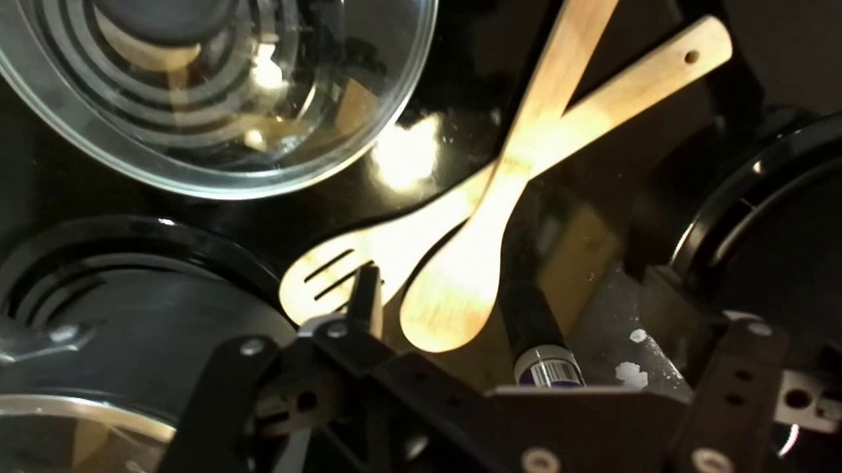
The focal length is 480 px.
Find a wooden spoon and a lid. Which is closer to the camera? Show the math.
Wooden spoon: at (451, 293), depth ≈ 31.4 cm
Lid: at (226, 96), depth ≈ 25.8 cm
Comparison: 25.8 < 31.4
Closer: lid
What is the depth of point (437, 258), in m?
0.303
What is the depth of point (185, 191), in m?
0.246
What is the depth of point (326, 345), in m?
0.109
